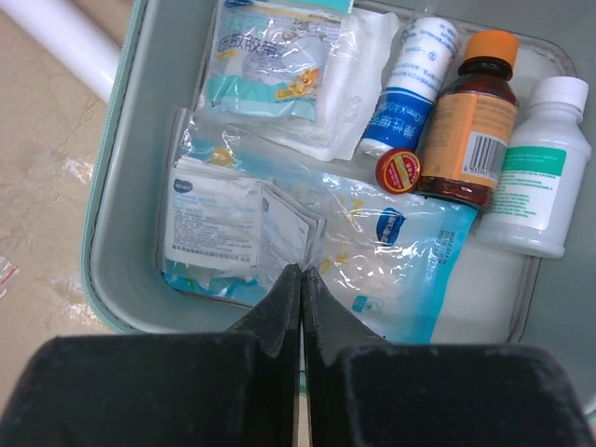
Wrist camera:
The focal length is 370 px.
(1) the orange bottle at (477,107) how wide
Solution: about 4 cm
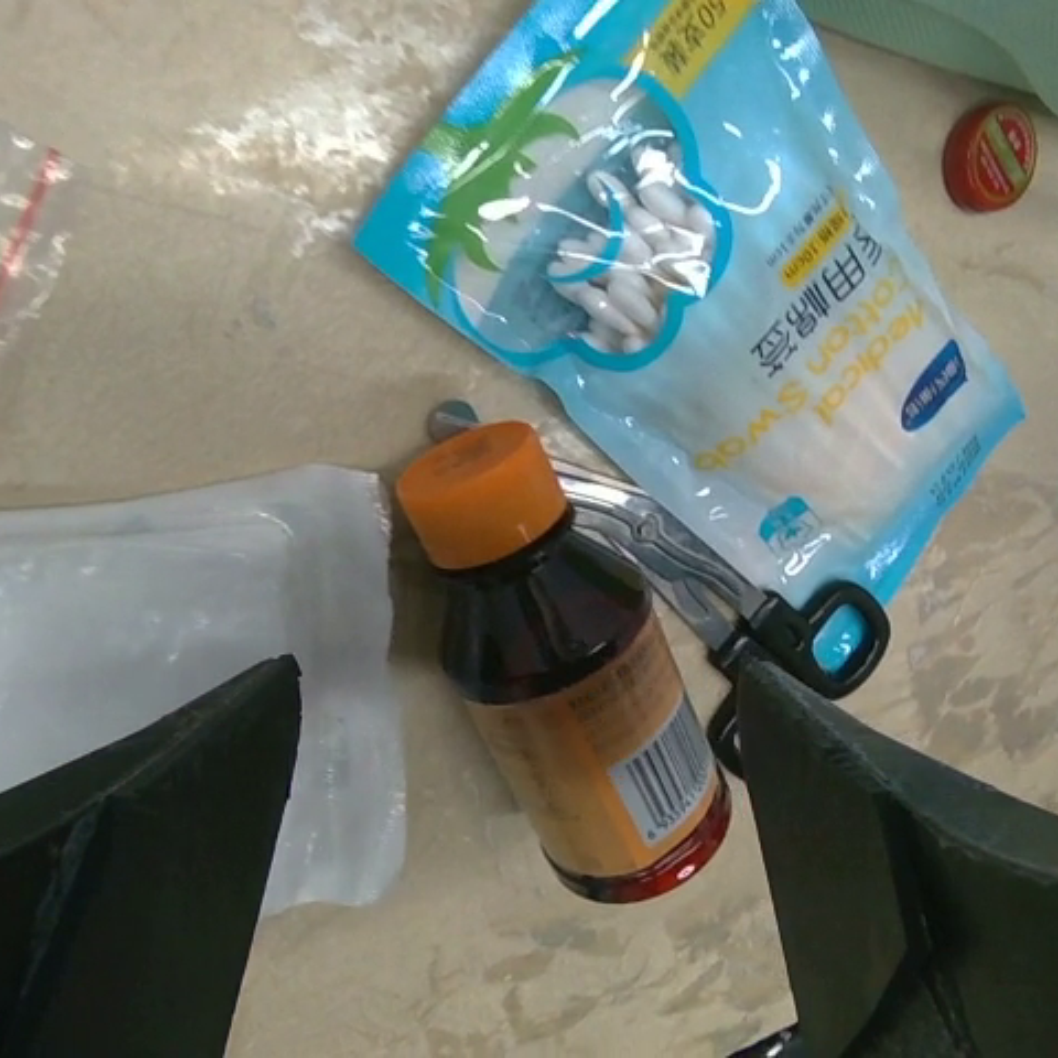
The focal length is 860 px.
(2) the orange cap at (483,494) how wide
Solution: about 3 cm
